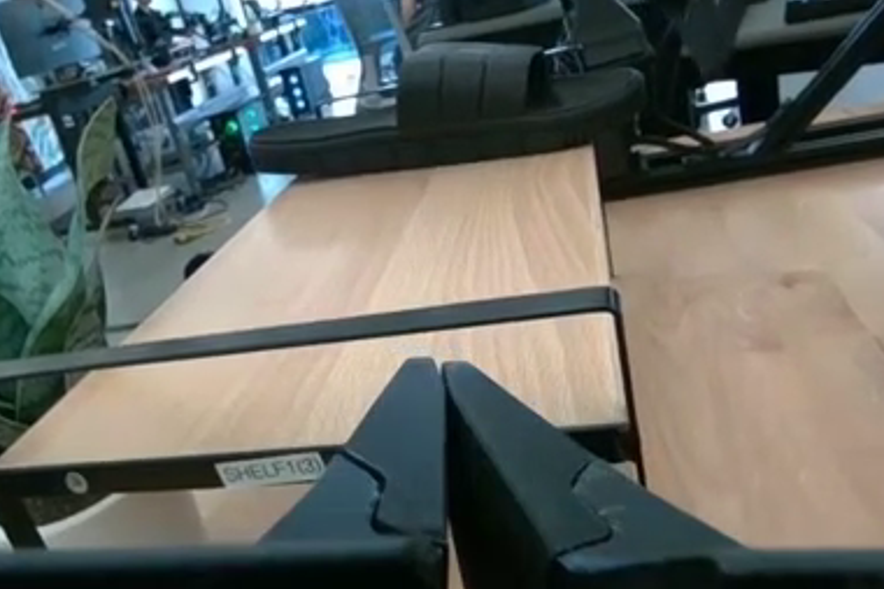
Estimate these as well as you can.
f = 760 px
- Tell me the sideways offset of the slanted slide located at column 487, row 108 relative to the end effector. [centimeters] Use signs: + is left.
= -5.3
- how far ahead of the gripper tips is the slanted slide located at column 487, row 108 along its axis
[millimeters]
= 324
